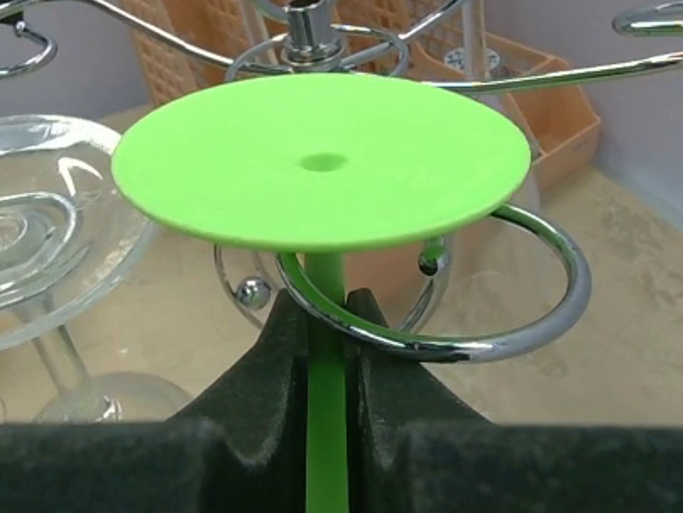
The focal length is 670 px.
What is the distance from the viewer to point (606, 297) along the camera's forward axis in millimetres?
539

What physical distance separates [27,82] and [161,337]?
451mm

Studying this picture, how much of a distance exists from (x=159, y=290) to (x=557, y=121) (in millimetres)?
423

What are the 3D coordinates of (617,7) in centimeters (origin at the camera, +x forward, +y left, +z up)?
(59.5, -25.2, 22.7)

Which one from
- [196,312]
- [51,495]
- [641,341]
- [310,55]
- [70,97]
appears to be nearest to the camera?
[51,495]

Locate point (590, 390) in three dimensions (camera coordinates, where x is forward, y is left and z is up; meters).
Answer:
(0.479, -0.178, -0.095)

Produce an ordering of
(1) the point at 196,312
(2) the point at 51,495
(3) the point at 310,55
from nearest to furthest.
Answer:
(2) the point at 51,495 < (3) the point at 310,55 < (1) the point at 196,312

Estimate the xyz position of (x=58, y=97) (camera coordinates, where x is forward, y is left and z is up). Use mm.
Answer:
(837, 364, 204)

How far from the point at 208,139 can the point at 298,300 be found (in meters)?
0.034

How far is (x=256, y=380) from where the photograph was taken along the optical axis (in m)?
0.092

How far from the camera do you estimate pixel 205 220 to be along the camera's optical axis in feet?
0.323

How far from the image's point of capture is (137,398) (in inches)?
20.23

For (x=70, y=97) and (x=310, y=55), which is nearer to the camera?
(x=310, y=55)

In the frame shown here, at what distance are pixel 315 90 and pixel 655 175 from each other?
22.87 inches

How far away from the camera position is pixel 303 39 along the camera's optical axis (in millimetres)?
192

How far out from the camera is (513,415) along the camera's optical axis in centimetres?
47.0

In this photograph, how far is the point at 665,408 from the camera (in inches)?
18.17

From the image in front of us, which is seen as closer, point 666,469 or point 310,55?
point 666,469

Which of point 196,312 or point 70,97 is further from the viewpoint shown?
point 70,97

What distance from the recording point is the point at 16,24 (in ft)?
0.814

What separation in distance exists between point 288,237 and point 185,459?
0.201 ft

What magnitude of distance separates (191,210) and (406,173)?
35 mm

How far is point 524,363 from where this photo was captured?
0.501m
